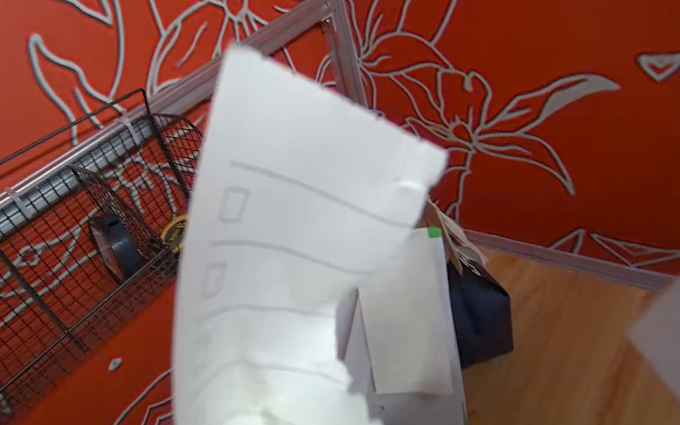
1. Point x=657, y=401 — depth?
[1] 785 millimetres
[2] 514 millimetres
[2]
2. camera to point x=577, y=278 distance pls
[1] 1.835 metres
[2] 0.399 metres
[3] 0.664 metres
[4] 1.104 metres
[3]
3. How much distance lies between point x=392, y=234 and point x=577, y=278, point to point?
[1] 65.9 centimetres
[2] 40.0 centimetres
[1]
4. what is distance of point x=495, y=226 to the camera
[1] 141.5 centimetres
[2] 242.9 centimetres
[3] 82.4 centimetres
[3]
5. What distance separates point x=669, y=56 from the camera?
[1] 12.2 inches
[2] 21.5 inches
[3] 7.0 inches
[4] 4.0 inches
[2]
